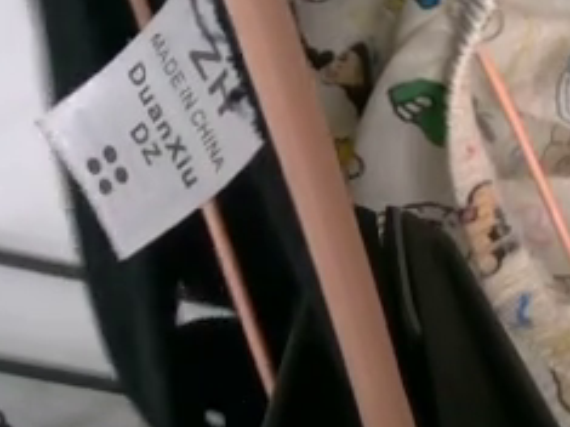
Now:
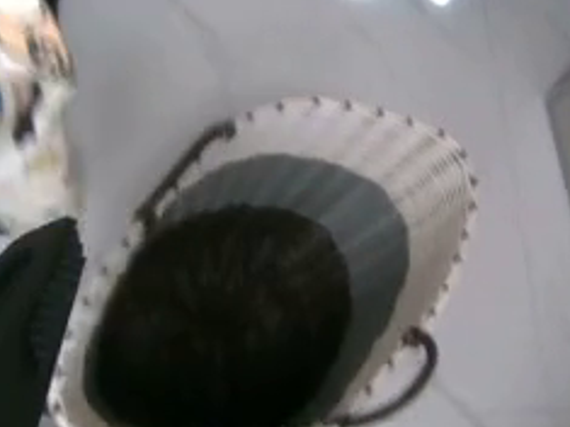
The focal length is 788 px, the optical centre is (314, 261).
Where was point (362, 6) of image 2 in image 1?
out of view
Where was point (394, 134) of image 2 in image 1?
out of view
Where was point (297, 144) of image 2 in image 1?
out of view
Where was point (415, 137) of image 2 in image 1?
out of view
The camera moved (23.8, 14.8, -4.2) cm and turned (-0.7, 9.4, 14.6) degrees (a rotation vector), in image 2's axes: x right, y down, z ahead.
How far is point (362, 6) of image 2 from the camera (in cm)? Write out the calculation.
In image 1: out of view, so can't triangulate
Estimated depth ≈ 146.3 cm
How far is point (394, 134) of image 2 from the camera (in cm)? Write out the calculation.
In image 1: out of view, so can't triangulate
Estimated depth ≈ 98.2 cm
